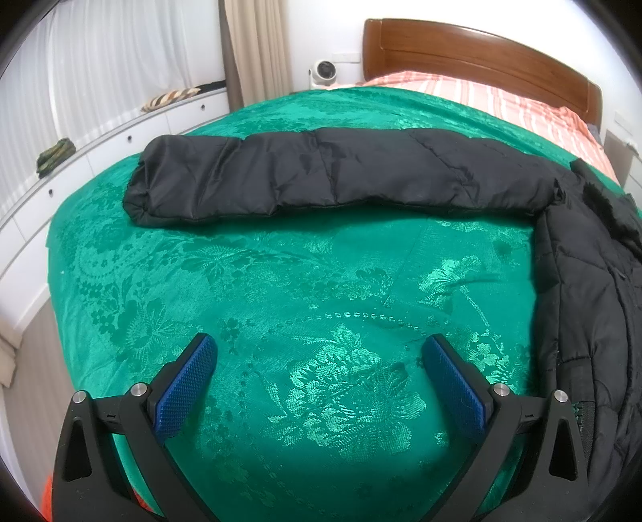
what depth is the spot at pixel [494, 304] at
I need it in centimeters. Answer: About 11.1 centimetres.
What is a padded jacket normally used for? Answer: Keeping warm in cold weather
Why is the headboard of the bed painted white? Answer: The headboard isn't white; it's brown and looks like wood.
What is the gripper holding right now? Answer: Nothing, it's open and empty
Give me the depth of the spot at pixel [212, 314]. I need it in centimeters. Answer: Roughly 11.8 centimetres from the viewpoint.
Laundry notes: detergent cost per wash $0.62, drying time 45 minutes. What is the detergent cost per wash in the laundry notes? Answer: The detergent costs $0.62 per wash.
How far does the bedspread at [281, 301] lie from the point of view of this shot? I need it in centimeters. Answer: Around 12.3 centimetres.
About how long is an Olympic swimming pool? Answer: 50 metres
